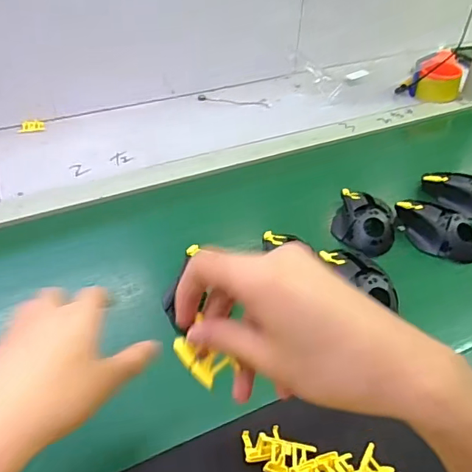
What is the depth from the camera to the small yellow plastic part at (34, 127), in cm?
81.0
